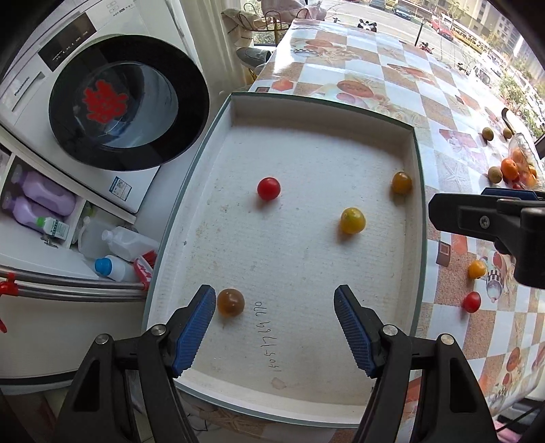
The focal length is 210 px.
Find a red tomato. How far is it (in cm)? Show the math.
Position in the image: (268, 188)
Edges: (258, 195), (279, 182)
Apparent size = √((279 - 258)² + (195 - 182)²) = 25 px
True size ≈ 2.1 cm
Distance = focal length × true size / apparent size = 210 × 2.1 / 25 = 17.6 cm
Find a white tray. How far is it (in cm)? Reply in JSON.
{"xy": [417, 177], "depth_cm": 16.0}
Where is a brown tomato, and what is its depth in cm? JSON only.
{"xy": [231, 302], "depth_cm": 14.9}
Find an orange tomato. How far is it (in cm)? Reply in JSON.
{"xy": [401, 182], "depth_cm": 17.1}
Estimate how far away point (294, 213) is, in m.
0.184
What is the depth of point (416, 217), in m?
0.156
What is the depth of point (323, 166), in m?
0.196
